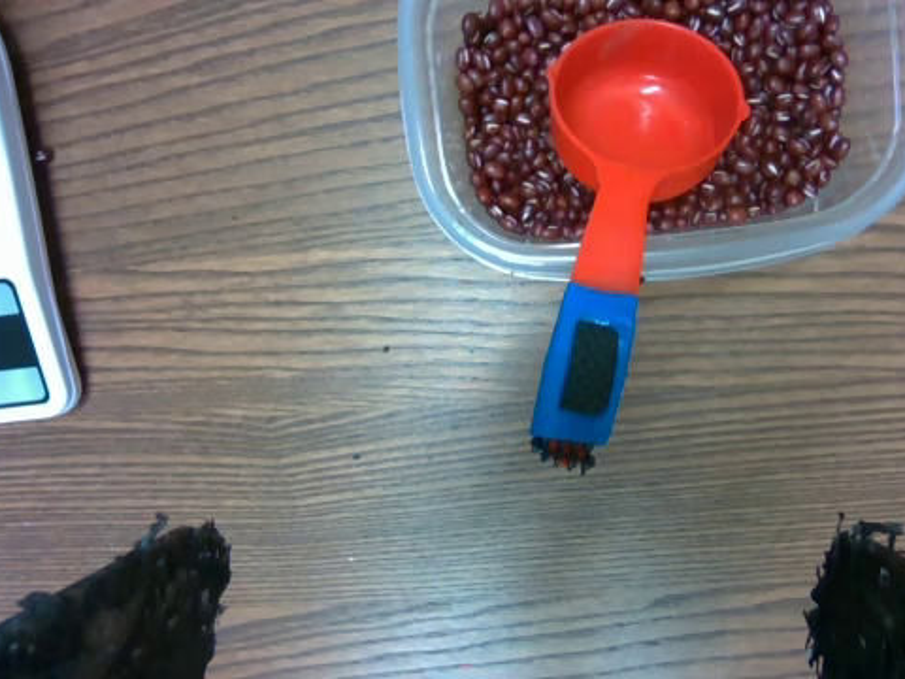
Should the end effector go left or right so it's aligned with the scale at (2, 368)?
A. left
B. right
A.
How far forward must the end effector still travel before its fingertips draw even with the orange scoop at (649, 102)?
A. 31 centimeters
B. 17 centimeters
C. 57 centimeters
B.
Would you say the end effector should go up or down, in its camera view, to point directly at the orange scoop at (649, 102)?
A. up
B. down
A.
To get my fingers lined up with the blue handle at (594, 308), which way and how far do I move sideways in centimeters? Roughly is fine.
Right 2 centimeters.
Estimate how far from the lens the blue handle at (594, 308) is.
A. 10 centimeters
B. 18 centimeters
B.
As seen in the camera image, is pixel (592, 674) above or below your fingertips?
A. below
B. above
A.
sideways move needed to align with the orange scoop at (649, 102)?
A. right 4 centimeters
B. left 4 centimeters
A.
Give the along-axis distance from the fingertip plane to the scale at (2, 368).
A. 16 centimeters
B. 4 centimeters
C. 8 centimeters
A.
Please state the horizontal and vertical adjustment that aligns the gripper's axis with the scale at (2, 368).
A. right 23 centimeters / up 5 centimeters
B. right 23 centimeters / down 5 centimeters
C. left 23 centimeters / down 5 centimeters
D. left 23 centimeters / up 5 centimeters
C.
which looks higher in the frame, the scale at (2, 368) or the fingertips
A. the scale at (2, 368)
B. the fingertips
A.
